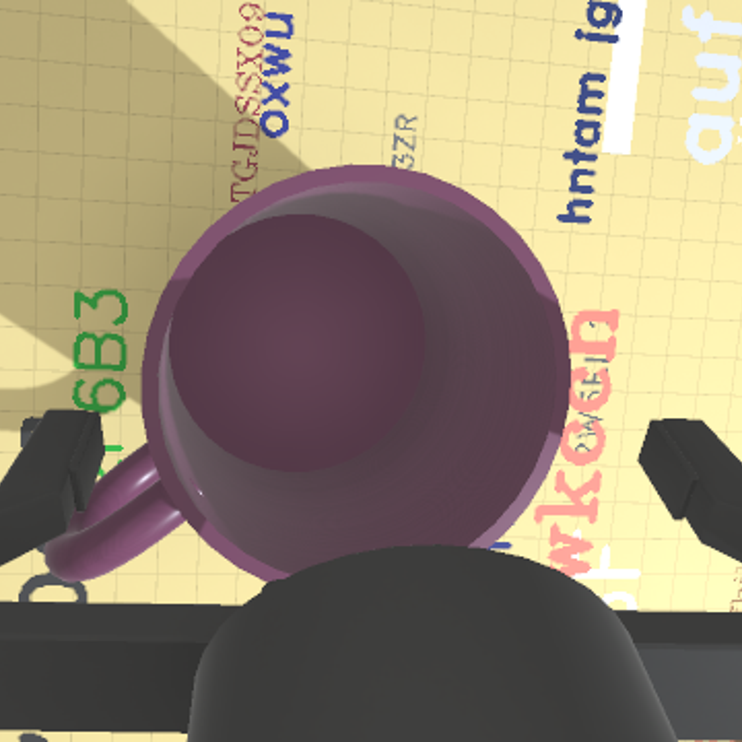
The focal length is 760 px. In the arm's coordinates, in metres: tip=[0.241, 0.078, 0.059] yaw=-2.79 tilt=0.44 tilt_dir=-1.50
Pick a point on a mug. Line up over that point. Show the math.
Mug: pixel (339, 382)
Where the gripper would land: (311, 379)
Error right in the image ≈ 0.008 m
Error up in the image ≈ -0.001 m
Image right, in the arm's axes = (cos(yaw), sin(yaw)) = (cos(-2.79), sin(-2.79)) = (-0.939, -0.344)
Image up, in the arm's axes = (-sin(yaw), cos(yaw)) = (0.344, -0.939)
Move = error right · image right + error up · image up = 0.008 · (-0.939, -0.344) + (-0.001) · (0.344, -0.939) = (-0.008, -0.002) m
Goal = tip + move = (0.241, 0.078) + (-0.008, -0.002) = (0.233, 0.076) m
Distance to move = √((-0.008)² + (-0.002)²) = 0.008 m
Lined up to begin with (within 0.02 m)? 0.008 < 0.02, so yes
